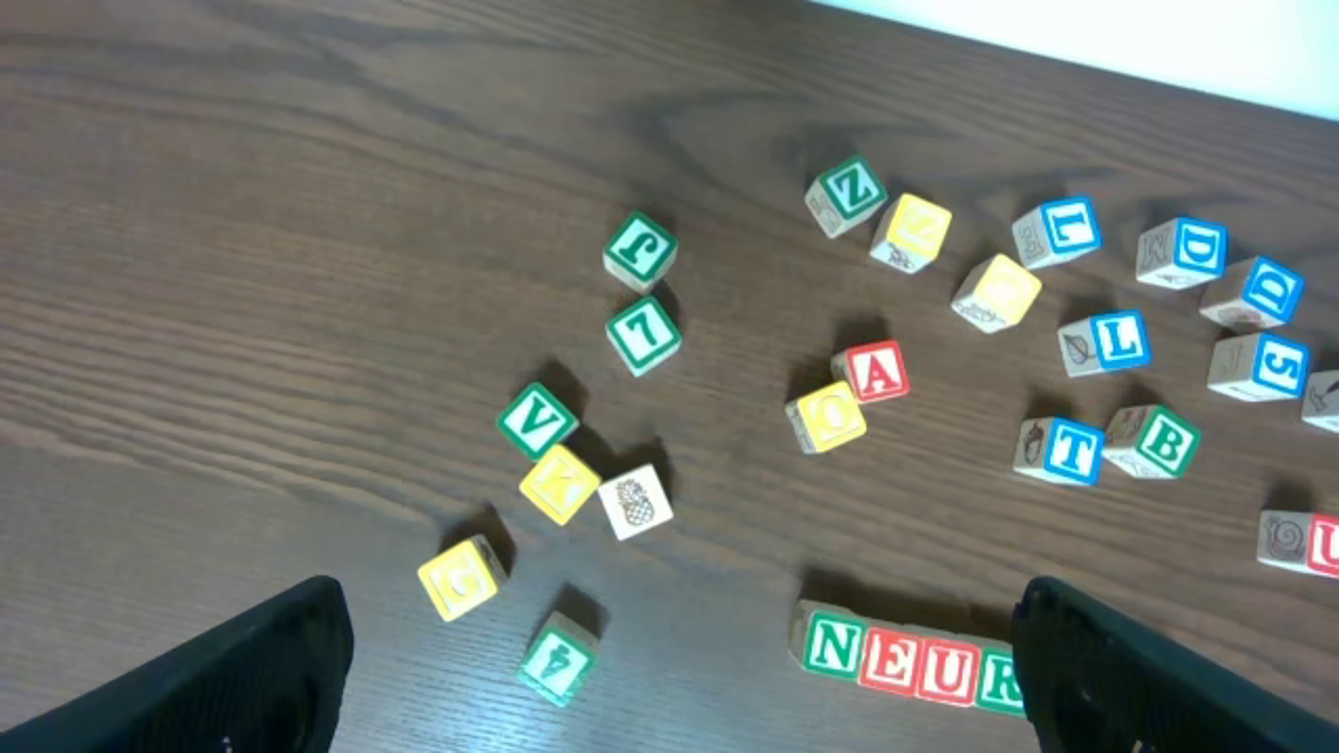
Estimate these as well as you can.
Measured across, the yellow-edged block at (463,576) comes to 35 mm.
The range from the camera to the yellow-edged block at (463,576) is 335 mm.
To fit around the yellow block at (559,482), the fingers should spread 31 mm.
